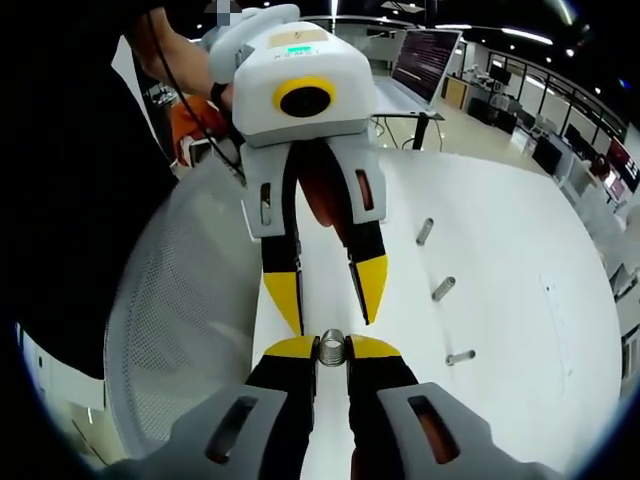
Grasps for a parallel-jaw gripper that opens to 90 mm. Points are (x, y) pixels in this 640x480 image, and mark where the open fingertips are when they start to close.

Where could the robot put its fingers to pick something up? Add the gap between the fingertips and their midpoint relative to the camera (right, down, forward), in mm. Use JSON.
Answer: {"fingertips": [[433, 281], [451, 299]], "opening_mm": 37, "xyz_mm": [161, 65, 264]}

